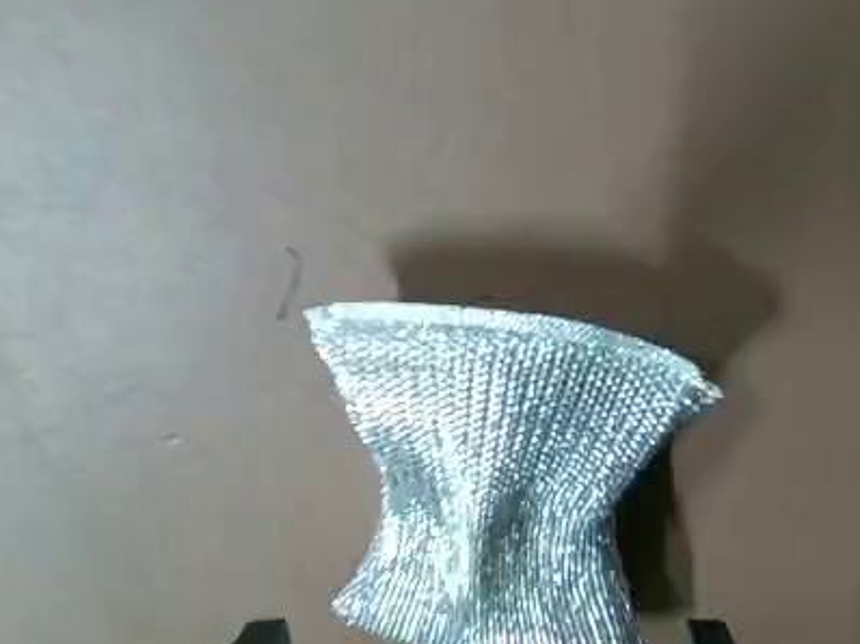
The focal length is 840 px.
> Determine whether the shiny silver wrinkled cloth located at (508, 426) is within 10 centimetres of the end-effector fingertips.
Yes
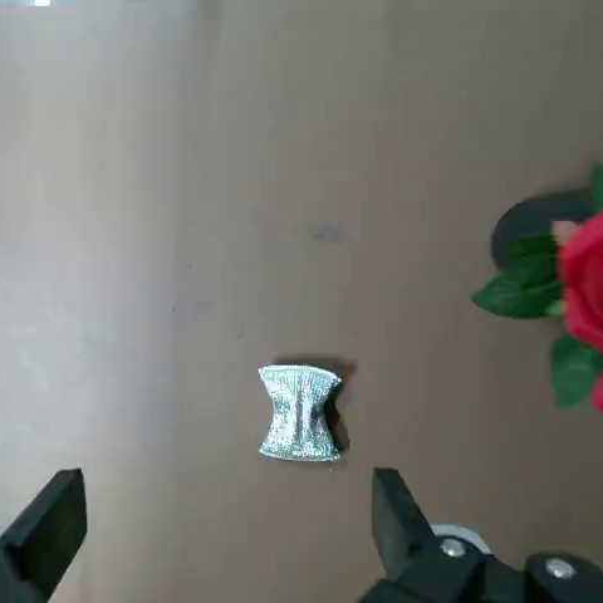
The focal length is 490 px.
> Determine whether the shiny silver wrinkled cloth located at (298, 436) is within 20 centimetres of the end-effector fingertips.
No
